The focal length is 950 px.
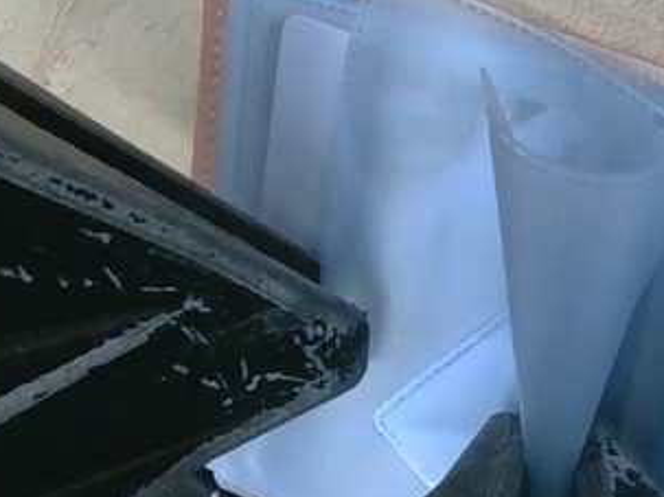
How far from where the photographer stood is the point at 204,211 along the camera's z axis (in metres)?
0.14

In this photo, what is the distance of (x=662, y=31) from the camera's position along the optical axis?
12.3 cm

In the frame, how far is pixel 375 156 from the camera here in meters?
0.15

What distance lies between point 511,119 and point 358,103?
2.7 cm

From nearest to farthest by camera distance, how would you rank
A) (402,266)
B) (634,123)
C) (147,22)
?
(634,123), (402,266), (147,22)

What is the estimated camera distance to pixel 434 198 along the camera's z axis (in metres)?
0.15

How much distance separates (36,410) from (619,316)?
7.3 centimetres

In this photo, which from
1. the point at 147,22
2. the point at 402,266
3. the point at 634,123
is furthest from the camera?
the point at 147,22

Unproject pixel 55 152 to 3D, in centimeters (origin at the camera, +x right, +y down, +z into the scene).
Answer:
(-2.5, -0.9, 9.9)

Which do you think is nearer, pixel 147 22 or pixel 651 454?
pixel 651 454

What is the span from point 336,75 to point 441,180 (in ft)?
0.09

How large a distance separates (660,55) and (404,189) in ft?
0.15

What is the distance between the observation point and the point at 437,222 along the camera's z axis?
0.15m

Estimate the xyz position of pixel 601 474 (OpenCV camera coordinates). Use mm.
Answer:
(31, 26, 105)

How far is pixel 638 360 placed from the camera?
0.13 metres

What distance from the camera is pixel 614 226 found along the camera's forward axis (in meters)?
0.13

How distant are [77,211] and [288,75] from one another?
2.85 inches

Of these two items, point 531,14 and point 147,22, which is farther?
point 147,22

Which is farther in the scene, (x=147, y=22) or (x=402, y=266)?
(x=147, y=22)

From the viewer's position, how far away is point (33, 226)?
0.10 meters

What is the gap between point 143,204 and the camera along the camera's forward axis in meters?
0.11

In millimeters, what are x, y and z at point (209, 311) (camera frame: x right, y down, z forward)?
(-14, 8, 125)

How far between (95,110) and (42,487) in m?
0.11
